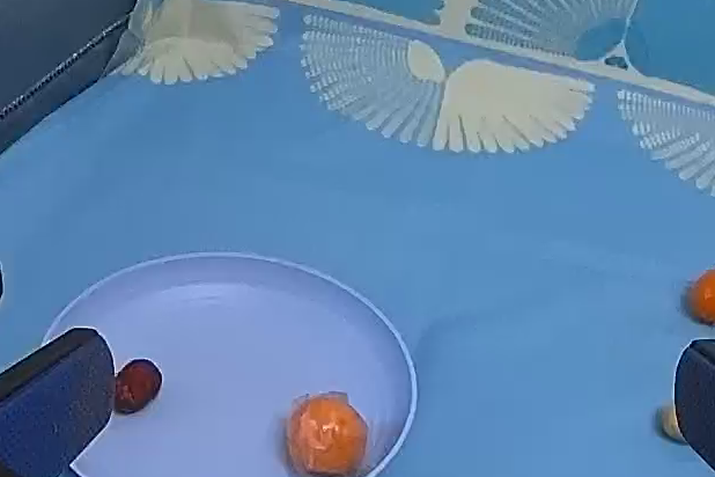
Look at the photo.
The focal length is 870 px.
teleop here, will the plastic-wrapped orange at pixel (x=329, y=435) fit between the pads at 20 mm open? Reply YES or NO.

NO

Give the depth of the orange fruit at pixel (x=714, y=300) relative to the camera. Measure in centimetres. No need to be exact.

~54 cm

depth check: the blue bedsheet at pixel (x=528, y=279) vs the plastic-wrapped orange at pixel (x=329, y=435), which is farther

the blue bedsheet

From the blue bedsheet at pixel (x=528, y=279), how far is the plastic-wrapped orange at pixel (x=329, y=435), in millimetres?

~220 mm

